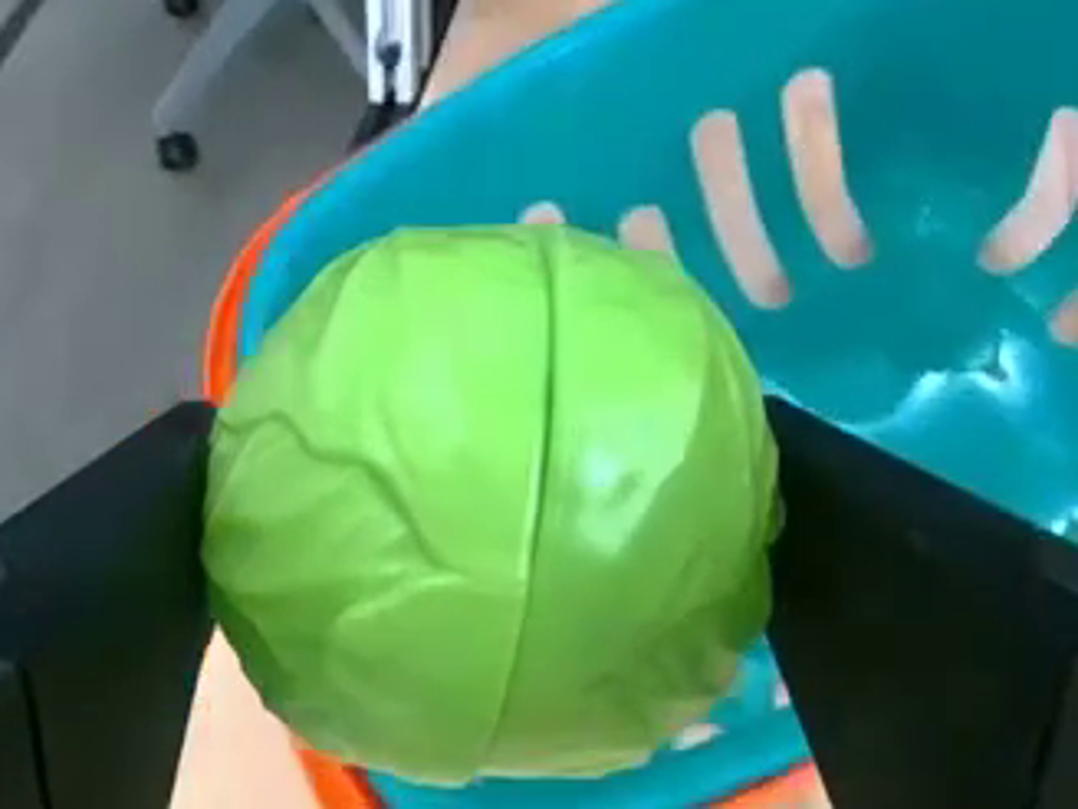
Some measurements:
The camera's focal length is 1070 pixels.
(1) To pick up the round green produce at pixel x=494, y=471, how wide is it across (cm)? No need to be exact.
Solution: Approximately 5 cm.
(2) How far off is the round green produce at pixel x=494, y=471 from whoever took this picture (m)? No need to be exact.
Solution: Approximately 0.08 m.
